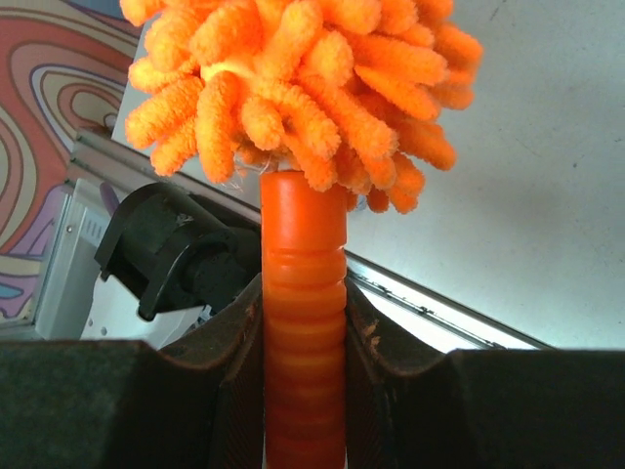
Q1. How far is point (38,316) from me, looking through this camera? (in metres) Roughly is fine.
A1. 0.53 metres.

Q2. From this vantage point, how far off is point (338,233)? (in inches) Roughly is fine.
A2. 4 inches.

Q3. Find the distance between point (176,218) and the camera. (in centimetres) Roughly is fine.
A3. 25 centimetres.

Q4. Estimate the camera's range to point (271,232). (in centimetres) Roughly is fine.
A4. 11 centimetres.

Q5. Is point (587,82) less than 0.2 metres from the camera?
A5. No.

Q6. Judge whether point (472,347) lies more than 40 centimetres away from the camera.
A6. No.

